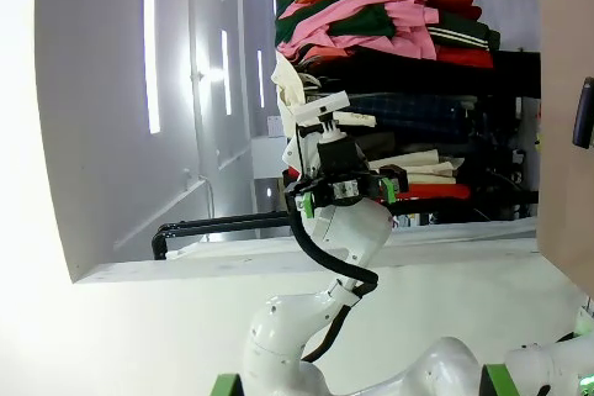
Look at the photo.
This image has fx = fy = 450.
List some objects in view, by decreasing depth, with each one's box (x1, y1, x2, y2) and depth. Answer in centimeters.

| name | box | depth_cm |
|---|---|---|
| red garment | [397, 184, 471, 200] | 190.7 |
| black garment | [344, 127, 397, 160] | 181.0 |
| black garment | [306, 48, 541, 99] | 172.7 |
| red garment | [446, 5, 482, 21] | 171.2 |
| red garment | [301, 46, 349, 65] | 168.3 |
| red garment | [435, 46, 494, 69] | 166.8 |
| dark green garment | [428, 10, 500, 51] | 161.8 |

